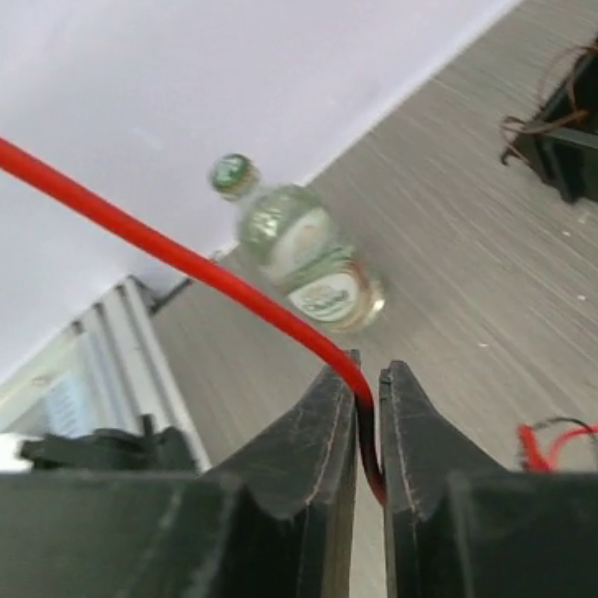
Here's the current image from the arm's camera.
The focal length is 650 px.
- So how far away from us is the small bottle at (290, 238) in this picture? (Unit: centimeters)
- 42.2 cm, roughly.
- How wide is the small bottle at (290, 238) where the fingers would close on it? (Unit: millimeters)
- It measures about 59 mm.
